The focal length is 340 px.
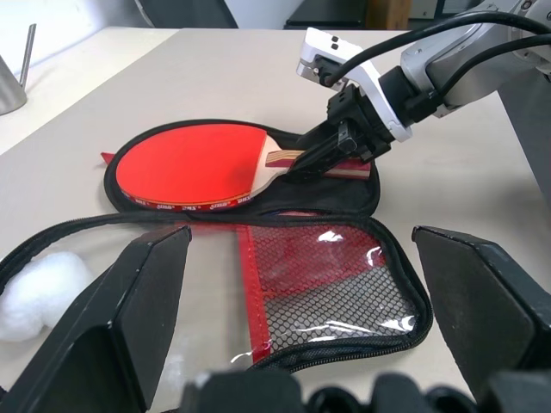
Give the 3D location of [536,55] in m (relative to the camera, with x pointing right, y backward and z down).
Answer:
(0.167, -0.214, -0.098)

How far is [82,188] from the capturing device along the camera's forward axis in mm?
351

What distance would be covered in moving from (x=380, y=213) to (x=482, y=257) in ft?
0.731

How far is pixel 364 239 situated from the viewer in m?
0.264

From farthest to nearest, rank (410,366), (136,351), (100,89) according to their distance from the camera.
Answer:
1. (100,89)
2. (410,366)
3. (136,351)

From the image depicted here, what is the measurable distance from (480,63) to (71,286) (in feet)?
1.014

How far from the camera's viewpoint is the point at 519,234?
0.264 m

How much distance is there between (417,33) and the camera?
0.695ft

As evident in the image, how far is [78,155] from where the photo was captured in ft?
1.310

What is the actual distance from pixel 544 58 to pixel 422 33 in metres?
0.080

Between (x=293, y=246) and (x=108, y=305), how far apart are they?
0.205m

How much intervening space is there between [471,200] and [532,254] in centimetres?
6.4

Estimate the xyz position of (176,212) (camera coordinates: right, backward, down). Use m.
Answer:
(-0.086, -0.298, 0.003)

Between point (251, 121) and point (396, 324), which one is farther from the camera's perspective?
point (251, 121)

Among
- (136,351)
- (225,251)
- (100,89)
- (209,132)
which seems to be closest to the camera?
(136,351)

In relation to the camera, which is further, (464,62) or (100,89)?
(100,89)

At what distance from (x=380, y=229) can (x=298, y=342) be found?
0.112 m

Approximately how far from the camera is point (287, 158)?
0.314 metres

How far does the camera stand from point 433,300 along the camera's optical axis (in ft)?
0.304

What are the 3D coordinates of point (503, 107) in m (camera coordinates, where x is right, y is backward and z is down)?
(0.274, -0.402, -0.123)

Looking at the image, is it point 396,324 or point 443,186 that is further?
point 443,186

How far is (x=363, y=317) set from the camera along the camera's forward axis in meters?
0.217

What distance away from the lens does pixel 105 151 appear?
1.308ft
